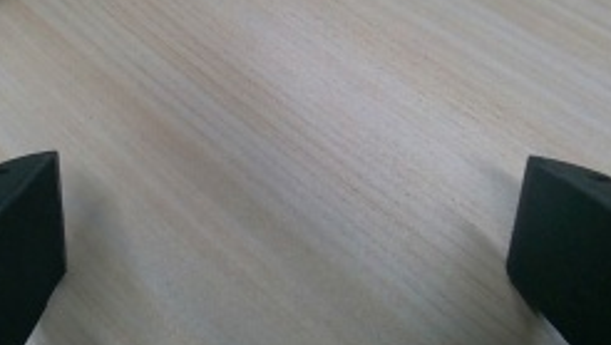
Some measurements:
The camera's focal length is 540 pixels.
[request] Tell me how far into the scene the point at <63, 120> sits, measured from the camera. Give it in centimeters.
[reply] The point at <63, 120> sits about 11.4cm away.
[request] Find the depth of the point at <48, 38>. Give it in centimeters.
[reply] 12.3cm, roughly.
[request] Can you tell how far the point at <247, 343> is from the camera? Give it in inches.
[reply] It's 4.0in away.
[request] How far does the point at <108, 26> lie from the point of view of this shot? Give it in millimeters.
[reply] I'd estimate 126mm.
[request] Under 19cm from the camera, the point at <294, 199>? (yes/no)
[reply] yes
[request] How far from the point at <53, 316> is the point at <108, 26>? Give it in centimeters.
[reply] The distance is about 6.9cm.
